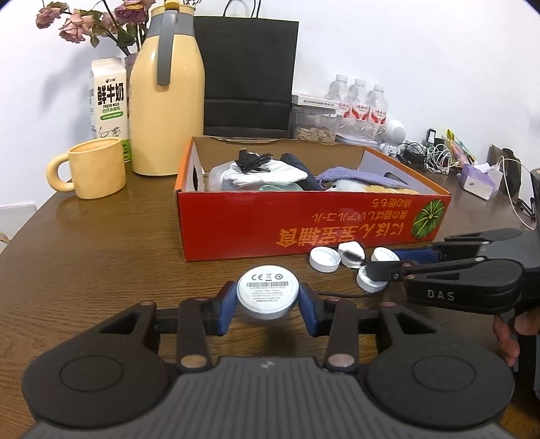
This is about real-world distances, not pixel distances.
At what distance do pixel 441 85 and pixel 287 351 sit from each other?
980 millimetres

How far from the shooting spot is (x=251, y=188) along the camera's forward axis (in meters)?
0.26

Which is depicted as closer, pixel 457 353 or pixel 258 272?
pixel 457 353

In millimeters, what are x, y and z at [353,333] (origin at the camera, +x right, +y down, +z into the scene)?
(28, 35, 74)

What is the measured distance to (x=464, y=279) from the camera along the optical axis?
11.8cm

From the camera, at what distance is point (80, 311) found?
15.3cm

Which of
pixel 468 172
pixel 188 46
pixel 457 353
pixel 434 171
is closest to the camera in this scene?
pixel 457 353

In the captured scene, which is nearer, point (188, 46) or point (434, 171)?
point (188, 46)

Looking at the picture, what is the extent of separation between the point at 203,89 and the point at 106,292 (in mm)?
363

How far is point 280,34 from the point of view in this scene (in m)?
0.42

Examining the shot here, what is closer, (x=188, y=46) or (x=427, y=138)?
(x=188, y=46)

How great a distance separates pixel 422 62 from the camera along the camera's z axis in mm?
592

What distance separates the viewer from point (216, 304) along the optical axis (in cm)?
11.0

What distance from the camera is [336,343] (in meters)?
0.07

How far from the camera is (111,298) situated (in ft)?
0.57

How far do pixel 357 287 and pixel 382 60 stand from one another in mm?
715

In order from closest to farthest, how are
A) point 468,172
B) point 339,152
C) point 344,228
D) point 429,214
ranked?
point 344,228, point 429,214, point 339,152, point 468,172

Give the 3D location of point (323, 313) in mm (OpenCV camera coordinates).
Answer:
(24, 38, 102)

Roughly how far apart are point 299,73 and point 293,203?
0.54 meters

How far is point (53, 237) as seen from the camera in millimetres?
227

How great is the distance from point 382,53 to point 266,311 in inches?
31.18

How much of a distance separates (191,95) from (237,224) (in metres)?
0.28

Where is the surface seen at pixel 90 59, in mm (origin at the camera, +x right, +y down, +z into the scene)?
(-471, -440, 429)
